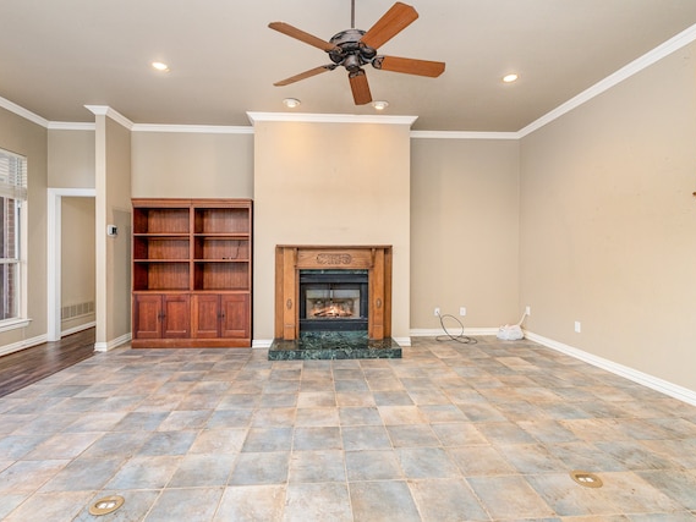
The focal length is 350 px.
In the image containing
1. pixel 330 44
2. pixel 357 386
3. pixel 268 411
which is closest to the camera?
pixel 330 44

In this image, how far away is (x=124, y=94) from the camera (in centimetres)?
408

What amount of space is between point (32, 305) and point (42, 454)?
3.55 m

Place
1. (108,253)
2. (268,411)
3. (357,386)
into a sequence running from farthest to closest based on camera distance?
(108,253) > (357,386) > (268,411)

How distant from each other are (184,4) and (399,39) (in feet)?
5.77

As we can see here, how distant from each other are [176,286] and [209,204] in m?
1.36

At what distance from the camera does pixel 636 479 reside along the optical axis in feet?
6.68

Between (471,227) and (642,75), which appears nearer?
(642,75)

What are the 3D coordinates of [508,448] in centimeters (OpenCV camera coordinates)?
(106, 124, 234)

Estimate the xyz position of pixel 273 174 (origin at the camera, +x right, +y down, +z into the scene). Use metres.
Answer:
(-1.03, -1.20, 4.77)

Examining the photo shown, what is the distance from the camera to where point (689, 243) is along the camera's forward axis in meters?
3.08

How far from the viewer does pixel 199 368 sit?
3.91 meters

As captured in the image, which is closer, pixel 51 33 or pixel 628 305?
pixel 51 33

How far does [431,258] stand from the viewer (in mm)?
5462

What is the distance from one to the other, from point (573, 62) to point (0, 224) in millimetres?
6851

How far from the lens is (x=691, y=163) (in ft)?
10.1

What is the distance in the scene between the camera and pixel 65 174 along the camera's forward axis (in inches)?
196

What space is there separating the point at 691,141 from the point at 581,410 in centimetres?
250

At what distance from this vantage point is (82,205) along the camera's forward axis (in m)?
5.54

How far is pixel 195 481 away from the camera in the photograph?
6.44 feet

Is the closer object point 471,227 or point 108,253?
point 108,253

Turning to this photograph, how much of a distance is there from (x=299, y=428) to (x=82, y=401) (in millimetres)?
1993

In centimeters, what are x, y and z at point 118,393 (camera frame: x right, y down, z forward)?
(-214, 123, 318)
